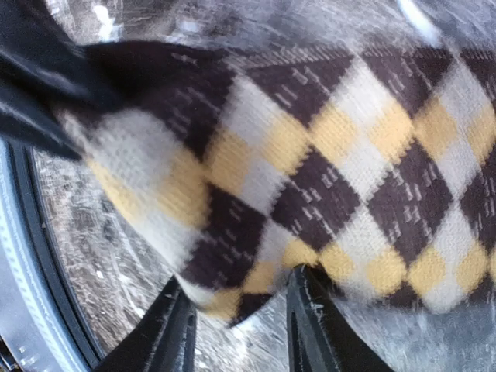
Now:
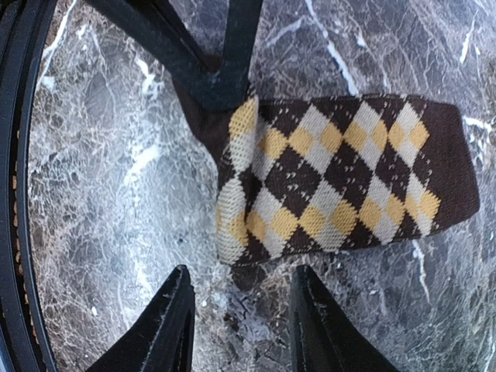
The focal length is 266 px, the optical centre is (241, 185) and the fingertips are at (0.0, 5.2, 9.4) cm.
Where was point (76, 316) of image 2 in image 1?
[89, 278]
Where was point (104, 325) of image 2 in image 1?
[109, 288]
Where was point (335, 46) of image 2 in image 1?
out of view
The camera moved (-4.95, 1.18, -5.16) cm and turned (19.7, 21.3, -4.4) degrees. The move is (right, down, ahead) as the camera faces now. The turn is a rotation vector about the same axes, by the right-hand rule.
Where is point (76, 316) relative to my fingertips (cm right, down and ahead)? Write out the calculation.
Match in image 1: (89, 278)
Lens distortion: noticeable, but triangulation still works here
Without the rotation = (89, 278) rotated by (-19.7, -21.3, 4.4) degrees = (-189, 454)
Parallax in x = -189 - 76 = -265 px
Pixels from centre = -189 - 241 = -430 px
Depth = (focal length * move right - pixels from centre * move ahead) / parallax = (266 * (-4.95) - (-430) * (-5.16)) / (-265) = (-1316.7 - 2218.8) / (-265) = -3535.5 / (-265) = 13.3 cm
Right of the camera: about -10.5 cm
Down from the camera: about 8.3 cm
From the fingertips = (right, down, depth) - fingertips = (-10.5, 8.3, 13.3) - (0.0, 5.2, 9.4) = (-10.5, 3.1, 3.9) cm
Would the fingertips close on that exact spot? no
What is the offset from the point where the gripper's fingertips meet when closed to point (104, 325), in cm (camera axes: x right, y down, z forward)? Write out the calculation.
Match in image 1: (109, 288)
Lens distortion: noticeable, but triangulation still works here
Without the rotation = (109, 288) rotated by (-19.7, -21.3, 4.4) degrees = (-147, 469)
Parallax in x = -147 - 104 = -251 px
Pixels from centre = -147 - 241 = -388 px
Depth = (focal length * move right - pixels from centre * move ahead) / parallax = (266 * (-4.95) - (-388) * (-5.16)) / (-251) = (-1316.7 - 2002.08) / (-251) = -3318.78 / (-251) = 13.2 cm
Right of the camera: about -8.4 cm
Down from the camera: about 8.5 cm
From the fingertips = (right, down, depth) - fingertips = (-8.4, 8.5, 13.2) - (0.0, 5.2, 9.4) = (-8.4, 3.3, 3.8) cm
Would the fingertips close on that exact spot? no
